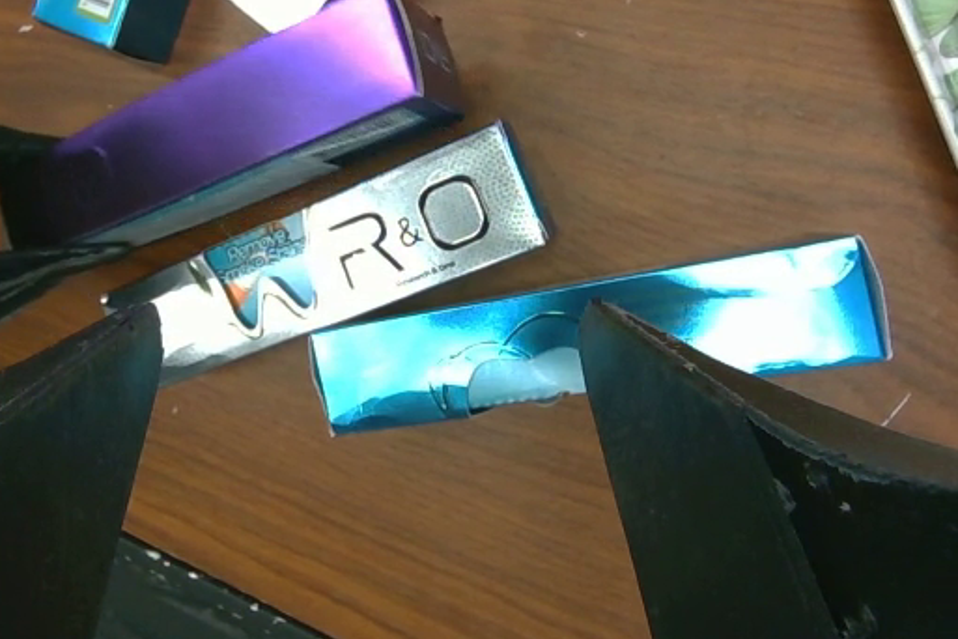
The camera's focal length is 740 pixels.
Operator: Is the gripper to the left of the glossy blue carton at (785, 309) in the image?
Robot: Yes.
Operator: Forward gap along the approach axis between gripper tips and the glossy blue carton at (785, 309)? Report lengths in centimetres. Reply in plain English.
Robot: Only counting the approach direction, the glossy blue carton at (785, 309) is forward of the fingertip plane by 4.4 cm.
